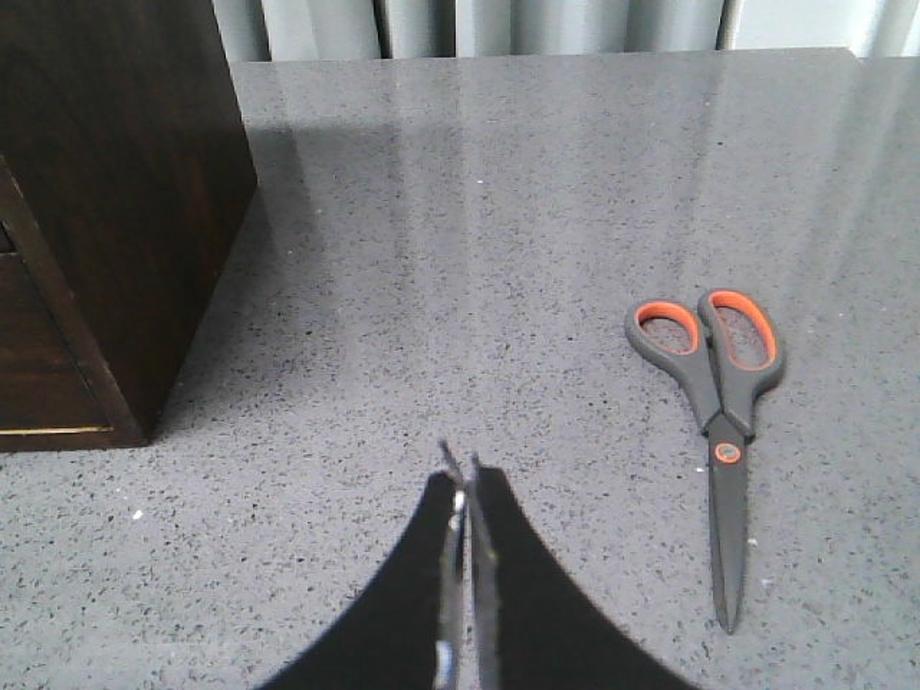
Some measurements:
The scissors located at (723, 388) appears at a camera distance of 0.342m.
To line up with the scissors located at (723, 388), the gripper must shift right.
